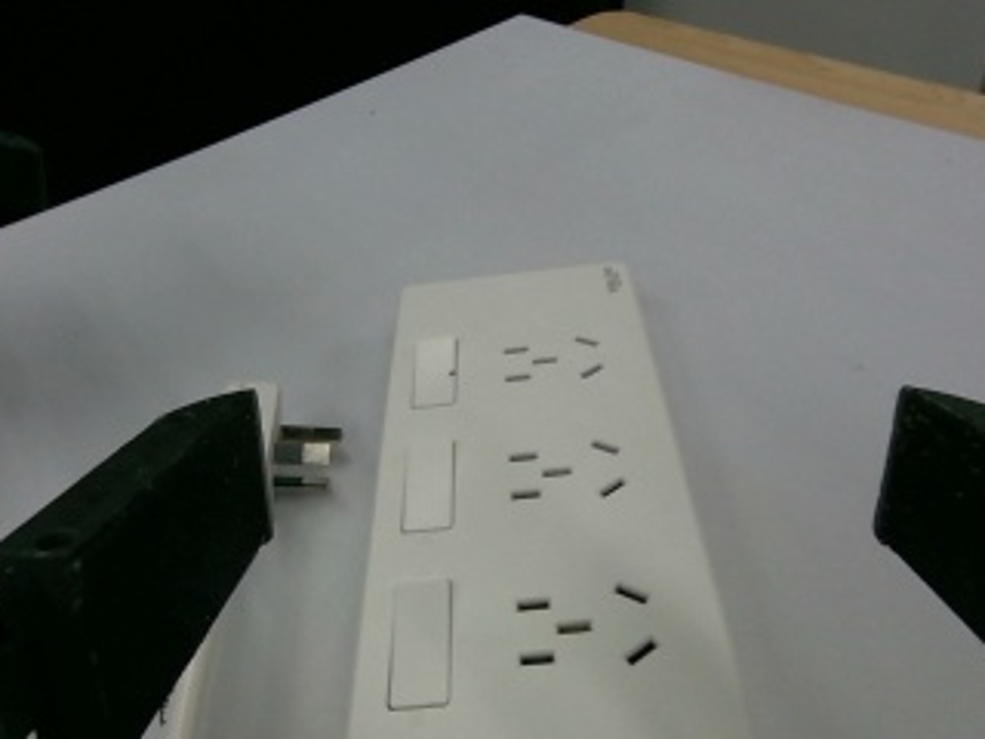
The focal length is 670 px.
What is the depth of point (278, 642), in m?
0.184
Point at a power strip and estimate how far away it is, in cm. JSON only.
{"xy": [543, 629], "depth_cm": 15.3}
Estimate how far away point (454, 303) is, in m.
0.241
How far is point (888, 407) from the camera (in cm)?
21.6
